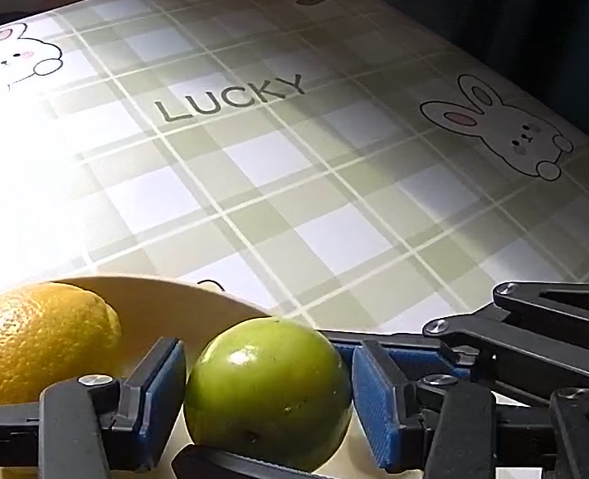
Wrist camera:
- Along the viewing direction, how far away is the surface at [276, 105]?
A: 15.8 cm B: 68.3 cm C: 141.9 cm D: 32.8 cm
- D
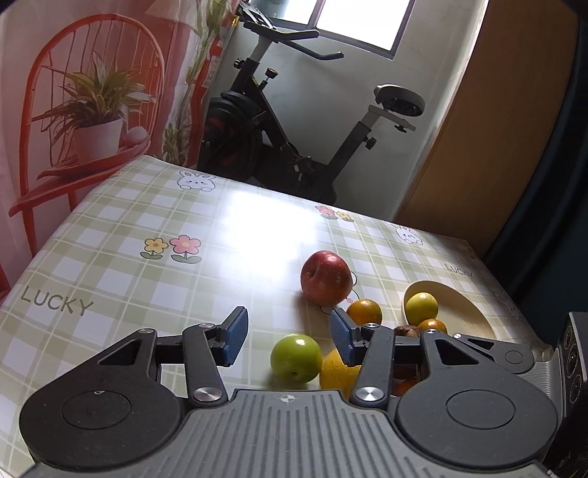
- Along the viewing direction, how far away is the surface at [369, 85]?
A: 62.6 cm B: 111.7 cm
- B
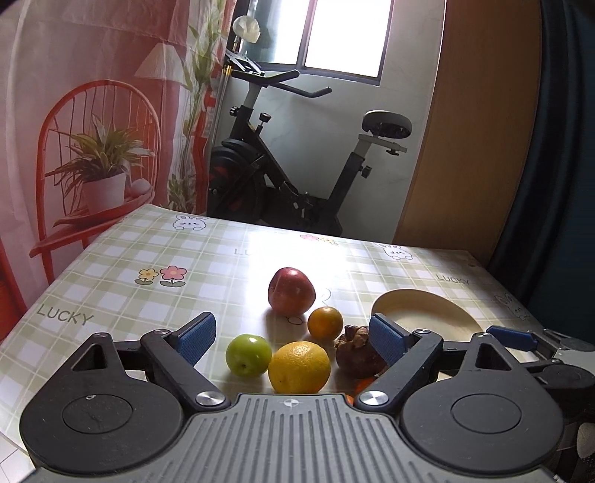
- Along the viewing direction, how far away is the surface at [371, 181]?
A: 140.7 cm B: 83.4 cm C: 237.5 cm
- A
